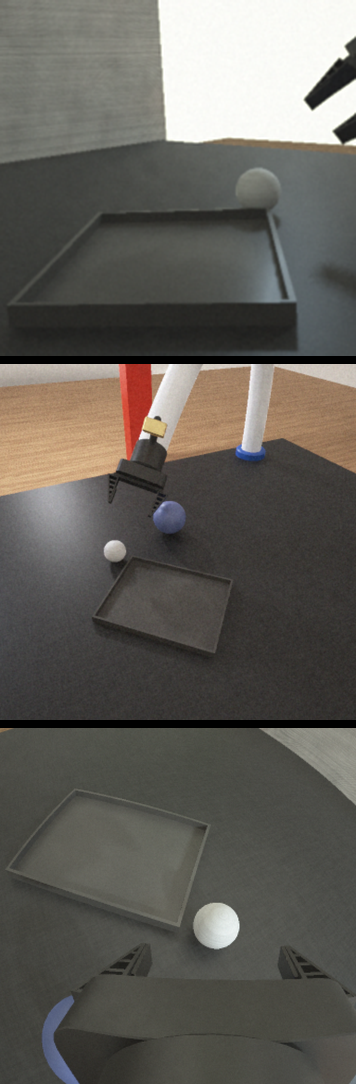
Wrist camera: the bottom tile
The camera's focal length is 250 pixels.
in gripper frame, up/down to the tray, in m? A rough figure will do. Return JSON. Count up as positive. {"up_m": 0.04}
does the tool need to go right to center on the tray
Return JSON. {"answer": false}
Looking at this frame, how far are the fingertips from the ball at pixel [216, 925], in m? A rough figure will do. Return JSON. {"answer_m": 0.06}
